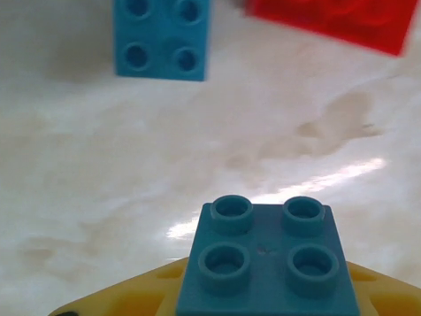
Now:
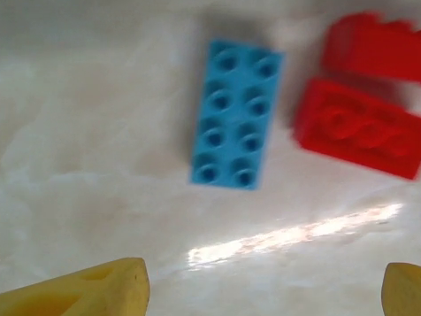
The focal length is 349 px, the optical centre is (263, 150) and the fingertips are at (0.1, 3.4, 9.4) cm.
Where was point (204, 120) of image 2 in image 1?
out of view
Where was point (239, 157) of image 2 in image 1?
[174, 34]
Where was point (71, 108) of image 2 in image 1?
out of view
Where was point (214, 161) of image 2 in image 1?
[142, 40]
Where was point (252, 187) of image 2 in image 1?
[198, 73]
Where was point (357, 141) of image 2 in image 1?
[327, 6]
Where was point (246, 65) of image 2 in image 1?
out of view
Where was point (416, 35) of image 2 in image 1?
out of view
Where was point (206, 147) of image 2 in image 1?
[129, 20]
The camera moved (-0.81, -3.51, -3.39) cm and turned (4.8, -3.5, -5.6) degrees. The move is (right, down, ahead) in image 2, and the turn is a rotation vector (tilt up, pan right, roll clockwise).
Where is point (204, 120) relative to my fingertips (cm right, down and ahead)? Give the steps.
Match in image 1: out of view, so can't triangulate
Estimated depth ≈ 14.9 cm
Right of the camera = (x − centre x) × depth ÷ focal length = (204 − 263) × 14.9 ÷ 349 = -2.5 cm
Down from the camera = (y − centre y) × depth ÷ focal length = (120 − 150) × 14.9 ÷ 349 = -1.3 cm
From the fingertips = (right, down, depth) − fingertips = (-2.5, -1.3, 14.9) − (0.1, 3.4, 9.4) = (-2.6, -4.7, 5.5) cm
Between the fingers? no
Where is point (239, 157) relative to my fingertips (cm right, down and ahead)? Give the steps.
Match in image 1: (174, 34)
Lens distortion: small
With the camera's turn undone = (174, 34) rotated by (-4.8, 3.5, 5.6) degrees = (208, 60)
Shift in y = 60 − 157 = -97 px
Pixels from centre = 60 − 150 = -90 px
Depth = (focal length × move down − pixels from centre × move ahead) ÷ shift = (349 × (-3.51) − (-90) × (-3.39)) ÷ (-97) = (-1224.99 − 305.1) ÷ (-97) = -1530.09 ÷ (-97) = 15.8 cm
Right of the camera = (x − centre x) × depth ÷ focal length = (239 − 263) × 15.8 ÷ 349 = -1.1 cm
Down from the camera = (y − centre y) × depth ÷ focal length = (157 − 150) × 15.8 ÷ 349 = 0.3 cm
From the fingertips = (right, down, depth) − fingertips = (-1.1, 0.3, 15.8) − (0.1, 3.4, 9.4) = (-1.2, -3.1, 6.4) cm
Between the fingers? no
